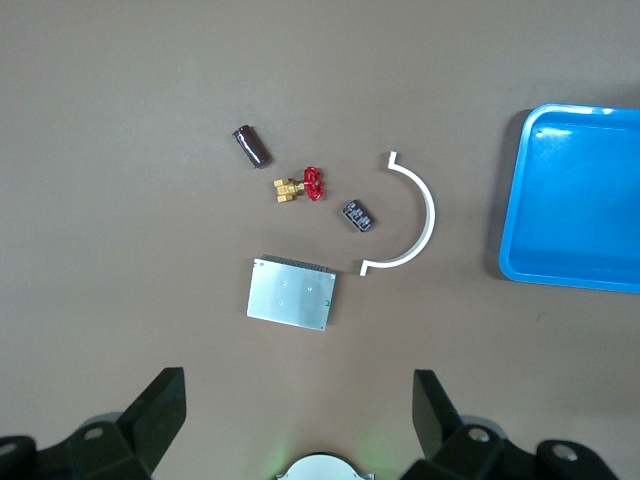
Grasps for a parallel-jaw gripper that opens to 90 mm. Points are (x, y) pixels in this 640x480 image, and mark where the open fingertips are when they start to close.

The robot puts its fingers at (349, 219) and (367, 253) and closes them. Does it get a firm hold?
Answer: No

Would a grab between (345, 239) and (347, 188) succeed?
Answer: No

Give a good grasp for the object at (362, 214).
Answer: [[346, 225], [368, 205]]

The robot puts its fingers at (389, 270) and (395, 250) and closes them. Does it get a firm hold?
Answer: Yes

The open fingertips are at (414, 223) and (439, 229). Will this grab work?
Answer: Yes

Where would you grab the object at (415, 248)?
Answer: [[416, 224], [436, 228]]

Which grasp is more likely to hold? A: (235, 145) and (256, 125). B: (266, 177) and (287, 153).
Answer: A

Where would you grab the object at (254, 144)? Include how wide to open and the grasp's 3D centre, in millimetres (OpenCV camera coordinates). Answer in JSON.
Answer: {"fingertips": [[241, 154], [266, 138]], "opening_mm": 46, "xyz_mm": [-108, -151, 601]}

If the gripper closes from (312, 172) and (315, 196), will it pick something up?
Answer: No

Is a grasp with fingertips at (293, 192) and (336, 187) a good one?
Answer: Yes

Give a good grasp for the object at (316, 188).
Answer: [[299, 185], [327, 181]]

